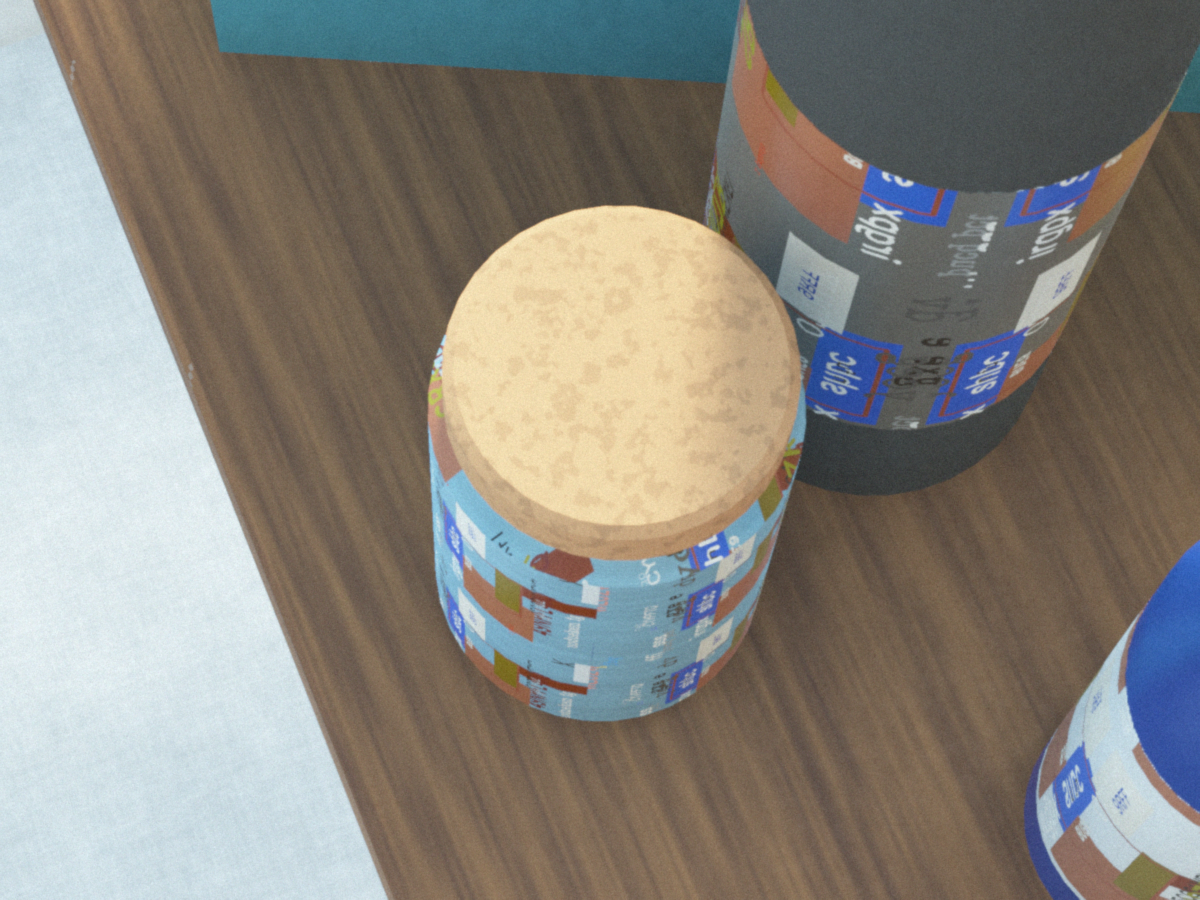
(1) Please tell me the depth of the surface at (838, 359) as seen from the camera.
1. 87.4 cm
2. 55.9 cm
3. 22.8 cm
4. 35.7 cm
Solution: 2
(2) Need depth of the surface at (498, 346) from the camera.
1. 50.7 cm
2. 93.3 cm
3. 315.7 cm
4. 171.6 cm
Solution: 1
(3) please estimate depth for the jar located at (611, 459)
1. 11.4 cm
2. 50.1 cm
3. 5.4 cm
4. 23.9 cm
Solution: 2
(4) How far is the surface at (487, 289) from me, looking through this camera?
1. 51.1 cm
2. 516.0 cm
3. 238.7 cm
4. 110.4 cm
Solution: 1
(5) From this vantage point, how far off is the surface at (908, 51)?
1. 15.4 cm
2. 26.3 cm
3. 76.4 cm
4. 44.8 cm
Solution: 4
